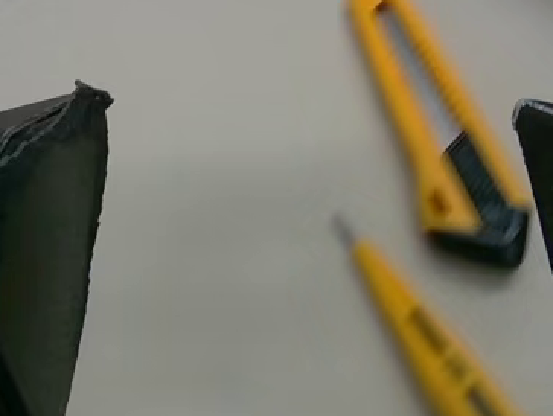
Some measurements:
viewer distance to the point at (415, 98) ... 24 cm
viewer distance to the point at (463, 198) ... 21 cm
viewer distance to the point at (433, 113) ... 24 cm
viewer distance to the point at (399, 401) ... 18 cm
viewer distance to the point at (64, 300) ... 8 cm
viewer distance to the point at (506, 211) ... 20 cm
